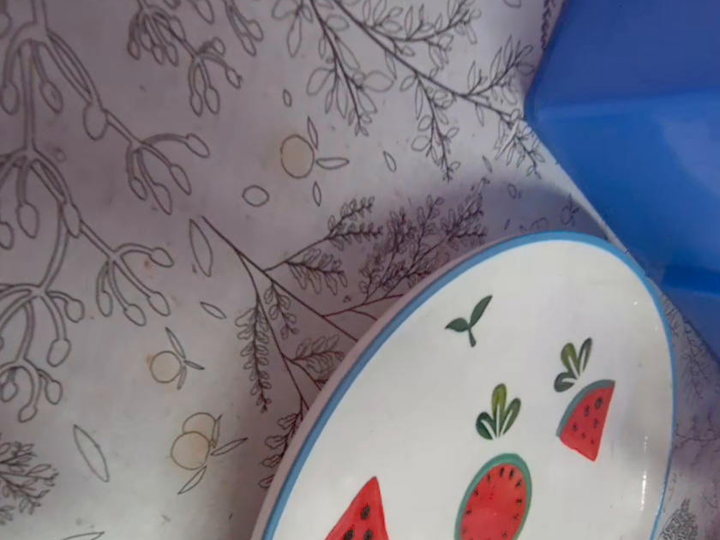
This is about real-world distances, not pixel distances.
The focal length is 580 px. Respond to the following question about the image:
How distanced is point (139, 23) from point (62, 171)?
0.030 meters

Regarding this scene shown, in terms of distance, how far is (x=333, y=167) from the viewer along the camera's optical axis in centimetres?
15.0

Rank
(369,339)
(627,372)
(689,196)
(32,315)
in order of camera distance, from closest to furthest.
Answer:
(32,315)
(369,339)
(689,196)
(627,372)

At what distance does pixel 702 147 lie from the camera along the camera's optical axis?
5.77 inches

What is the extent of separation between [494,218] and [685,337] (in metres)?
0.156

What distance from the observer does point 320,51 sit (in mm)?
144

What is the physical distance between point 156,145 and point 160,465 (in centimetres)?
6.6

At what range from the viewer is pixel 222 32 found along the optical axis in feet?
0.430

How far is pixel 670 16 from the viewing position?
0.152 m

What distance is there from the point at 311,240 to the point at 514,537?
0.439ft

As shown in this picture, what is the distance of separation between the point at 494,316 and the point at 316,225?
63 mm

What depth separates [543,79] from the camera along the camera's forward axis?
0.600 ft

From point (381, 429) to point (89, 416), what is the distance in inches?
2.91

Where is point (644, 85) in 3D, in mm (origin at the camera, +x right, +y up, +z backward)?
(71, 42, -150)

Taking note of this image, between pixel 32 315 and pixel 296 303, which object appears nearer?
pixel 32 315

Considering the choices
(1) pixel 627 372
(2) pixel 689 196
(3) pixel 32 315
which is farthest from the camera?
(1) pixel 627 372

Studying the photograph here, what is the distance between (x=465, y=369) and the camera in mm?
174

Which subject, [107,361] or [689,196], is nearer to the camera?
[107,361]

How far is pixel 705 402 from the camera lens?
30.3 cm

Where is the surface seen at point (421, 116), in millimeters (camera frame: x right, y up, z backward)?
(17, 37, -164)

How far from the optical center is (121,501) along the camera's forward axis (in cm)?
12.6

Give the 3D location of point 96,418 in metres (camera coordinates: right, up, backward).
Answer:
(-0.056, -0.030, -0.122)

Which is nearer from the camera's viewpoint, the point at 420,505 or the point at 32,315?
the point at 32,315
